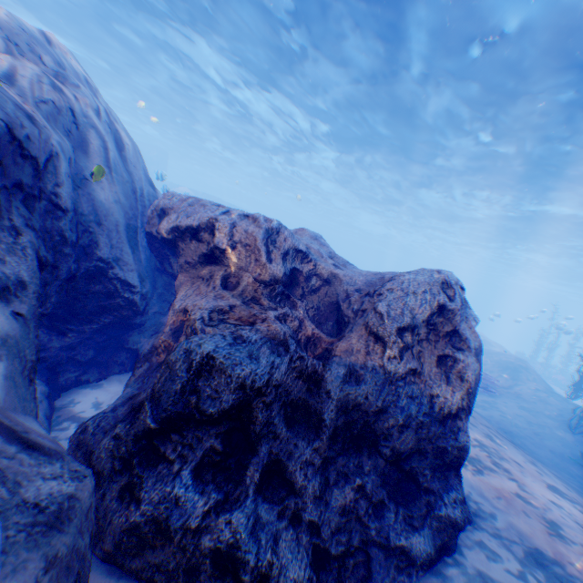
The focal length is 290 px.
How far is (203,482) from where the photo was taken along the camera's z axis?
2451mm

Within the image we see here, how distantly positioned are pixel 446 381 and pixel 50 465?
3.63 m

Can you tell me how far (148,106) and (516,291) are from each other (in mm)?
86876

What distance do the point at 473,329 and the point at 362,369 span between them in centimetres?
195

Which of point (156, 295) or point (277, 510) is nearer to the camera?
point (277, 510)

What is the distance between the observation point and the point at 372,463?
3.01 metres

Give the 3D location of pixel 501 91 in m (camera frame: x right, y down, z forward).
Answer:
(9.11, -8.67, 12.64)

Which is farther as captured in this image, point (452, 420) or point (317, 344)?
point (317, 344)

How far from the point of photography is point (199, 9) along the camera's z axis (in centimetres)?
1417

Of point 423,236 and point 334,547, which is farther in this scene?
point 423,236

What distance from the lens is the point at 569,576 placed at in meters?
3.12

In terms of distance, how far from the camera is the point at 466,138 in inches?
667

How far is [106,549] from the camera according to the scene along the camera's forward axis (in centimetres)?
238

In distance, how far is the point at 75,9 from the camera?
17.9m

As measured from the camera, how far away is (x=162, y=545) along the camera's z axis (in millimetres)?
2242

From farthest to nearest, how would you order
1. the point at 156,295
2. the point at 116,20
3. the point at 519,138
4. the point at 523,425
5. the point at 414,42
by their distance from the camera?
1. the point at 116,20
2. the point at 519,138
3. the point at 414,42
4. the point at 523,425
5. the point at 156,295

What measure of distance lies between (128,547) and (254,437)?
4.04 ft

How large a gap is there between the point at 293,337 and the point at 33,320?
2.46 m

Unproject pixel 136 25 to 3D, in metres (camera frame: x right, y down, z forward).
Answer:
(-9.27, -15.84, 17.39)

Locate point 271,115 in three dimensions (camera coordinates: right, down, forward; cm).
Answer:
(-161, -1388, 2295)

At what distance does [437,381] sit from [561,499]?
377 centimetres

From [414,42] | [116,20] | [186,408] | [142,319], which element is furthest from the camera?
[116,20]

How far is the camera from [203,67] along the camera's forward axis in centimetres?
1942
